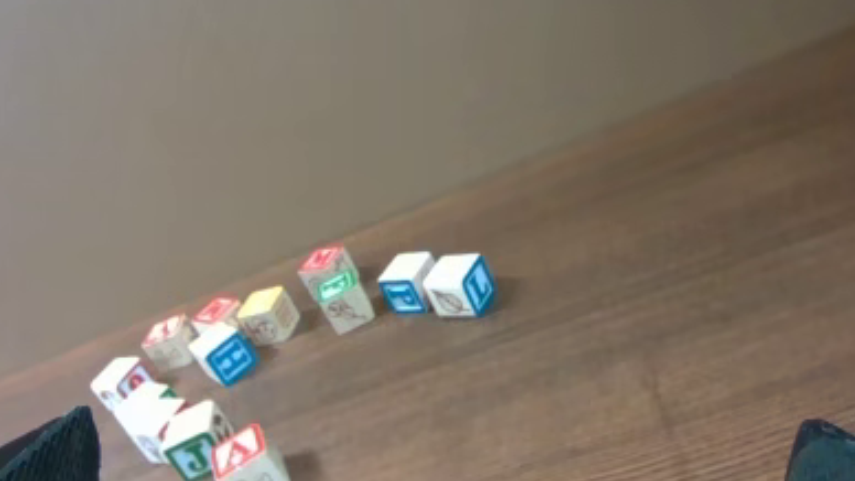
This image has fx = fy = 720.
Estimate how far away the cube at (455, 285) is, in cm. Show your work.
True size ≈ 4.5 cm
Edge pixels: (424, 285), (494, 285)
Size in pixels = 494 - 424 = 70 px
Distance = focal length * true size / size in pixels = 720 * 4.5 / 70 = 46.3 cm
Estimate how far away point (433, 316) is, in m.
0.474
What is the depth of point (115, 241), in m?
0.640
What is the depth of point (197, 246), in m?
0.648
